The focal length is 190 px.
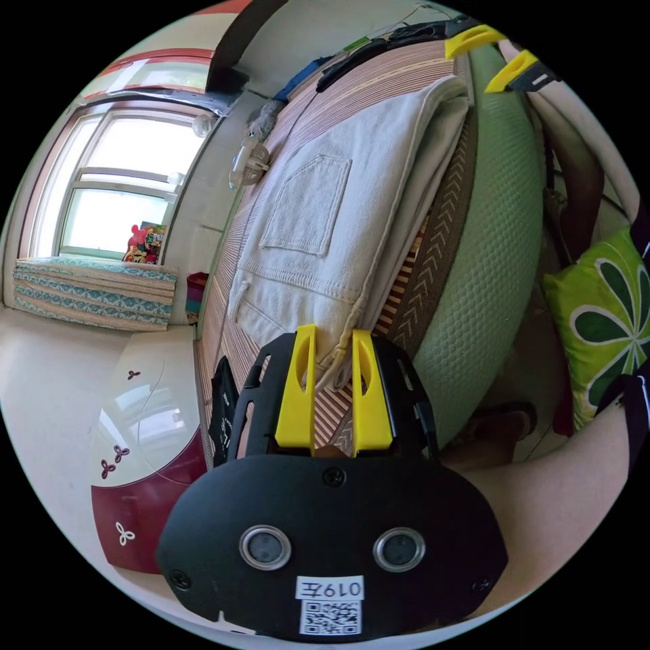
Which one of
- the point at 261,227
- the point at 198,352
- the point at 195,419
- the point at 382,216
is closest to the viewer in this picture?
the point at 382,216

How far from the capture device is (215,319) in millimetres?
1115

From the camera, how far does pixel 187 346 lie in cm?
159.9

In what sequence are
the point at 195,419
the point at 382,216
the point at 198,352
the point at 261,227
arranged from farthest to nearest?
the point at 198,352, the point at 195,419, the point at 261,227, the point at 382,216

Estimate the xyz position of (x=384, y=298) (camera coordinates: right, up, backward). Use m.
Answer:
(0.066, 0.038, -0.221)

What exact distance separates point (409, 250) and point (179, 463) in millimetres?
1251

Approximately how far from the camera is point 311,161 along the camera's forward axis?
27.2 centimetres

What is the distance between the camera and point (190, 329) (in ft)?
6.213

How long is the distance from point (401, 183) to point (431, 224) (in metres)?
0.066

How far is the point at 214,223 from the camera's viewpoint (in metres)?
1.652

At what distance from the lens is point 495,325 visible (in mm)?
168

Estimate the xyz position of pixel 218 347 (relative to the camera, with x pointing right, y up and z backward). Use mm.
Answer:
(-618, -92, -966)

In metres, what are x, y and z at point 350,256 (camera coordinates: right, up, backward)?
(0.022, 0.076, -0.188)

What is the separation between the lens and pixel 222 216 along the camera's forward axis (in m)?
1.663

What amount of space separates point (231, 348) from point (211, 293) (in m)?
1.018

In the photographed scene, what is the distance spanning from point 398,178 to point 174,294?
2.381 metres

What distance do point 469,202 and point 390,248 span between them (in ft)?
0.403

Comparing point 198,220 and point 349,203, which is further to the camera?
point 198,220

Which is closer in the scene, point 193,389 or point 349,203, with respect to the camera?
point 349,203

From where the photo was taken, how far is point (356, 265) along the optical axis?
185mm

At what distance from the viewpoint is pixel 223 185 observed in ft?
4.978

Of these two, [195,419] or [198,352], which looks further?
[198,352]

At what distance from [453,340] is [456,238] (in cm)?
11.5
